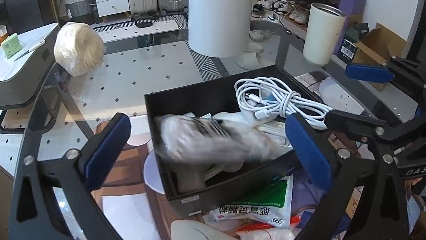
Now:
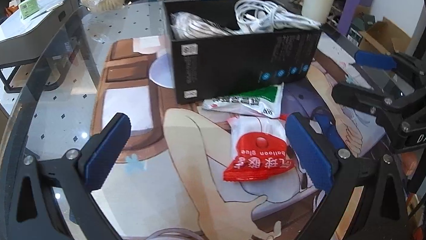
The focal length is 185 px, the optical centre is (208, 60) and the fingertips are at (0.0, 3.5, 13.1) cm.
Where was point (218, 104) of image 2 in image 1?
[225, 215]
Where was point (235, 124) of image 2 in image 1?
[244, 237]
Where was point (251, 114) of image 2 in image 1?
[260, 225]
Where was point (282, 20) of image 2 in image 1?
[295, 112]
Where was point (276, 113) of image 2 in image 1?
[286, 219]
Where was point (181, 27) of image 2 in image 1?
[169, 143]
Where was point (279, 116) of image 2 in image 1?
[289, 222]
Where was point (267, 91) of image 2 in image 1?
[276, 192]
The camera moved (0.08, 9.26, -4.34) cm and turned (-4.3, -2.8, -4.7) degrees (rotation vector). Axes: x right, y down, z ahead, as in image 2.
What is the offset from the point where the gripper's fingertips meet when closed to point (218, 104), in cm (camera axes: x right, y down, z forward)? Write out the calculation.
Match in image 1: (225, 215)
Lens distortion: too large to triangulate
Depth: about 18.1 cm
Right of the camera = (x - centre x) * depth / focal length = (218 - 208) * 18.1 / 185 = 1.0 cm
Down from the camera = (y - centre y) * depth / focal length = (104 - 60) * 18.1 / 185 = 4.3 cm
Offset = (right, down, depth) - fingertips = (1.0, 4.3, 18.1) - (0.0, 3.5, 13.1) = (1.0, 0.8, 5.0) cm
Would the fingertips close on that exact spot? no
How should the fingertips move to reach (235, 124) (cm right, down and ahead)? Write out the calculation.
Match in image 1: (244, 237)
Lens distortion: too large to triangulate
Depth: about 15.4 cm
Right of the camera: about 2.4 cm
Down from the camera: about 5.7 cm
Offset = (right, down, depth) - fingertips = (2.4, 5.7, 15.4) - (0.0, 3.5, 13.1) = (2.4, 2.2, 2.3) cm
Would the fingertips close on that exact spot? no
